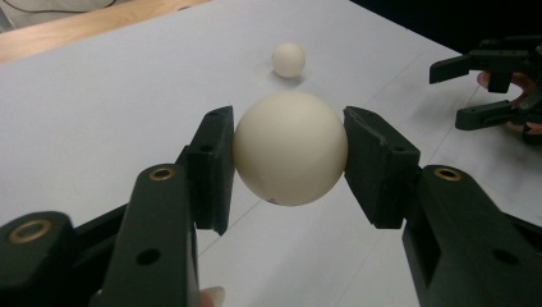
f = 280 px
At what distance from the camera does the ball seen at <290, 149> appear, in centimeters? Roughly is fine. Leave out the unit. 9
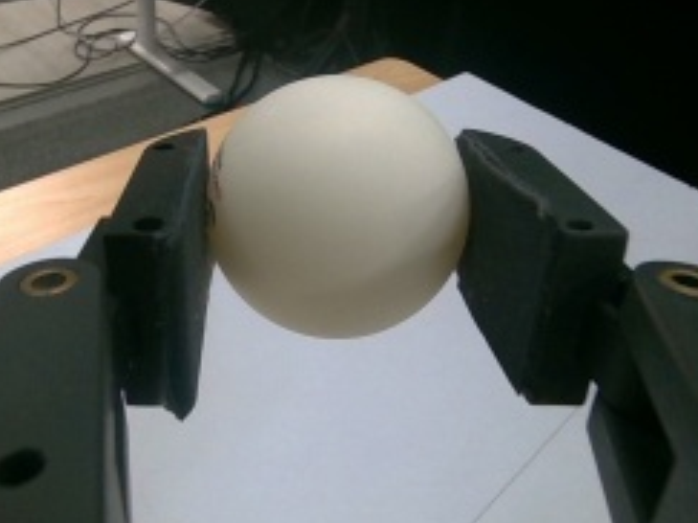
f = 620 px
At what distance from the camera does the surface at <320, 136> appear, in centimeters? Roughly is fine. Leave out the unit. 10
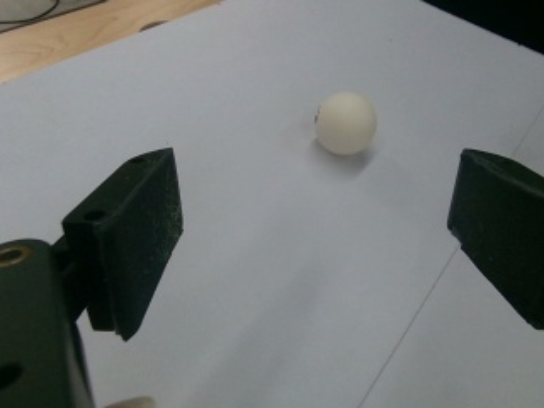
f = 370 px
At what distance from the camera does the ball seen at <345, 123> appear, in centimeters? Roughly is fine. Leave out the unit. 22
